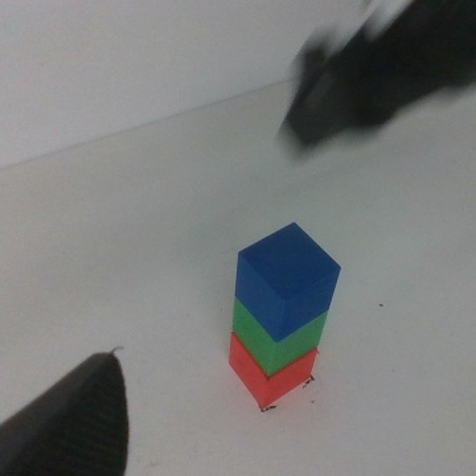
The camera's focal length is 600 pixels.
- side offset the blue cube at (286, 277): 5 millimeters left
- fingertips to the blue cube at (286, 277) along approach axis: 259 millimeters
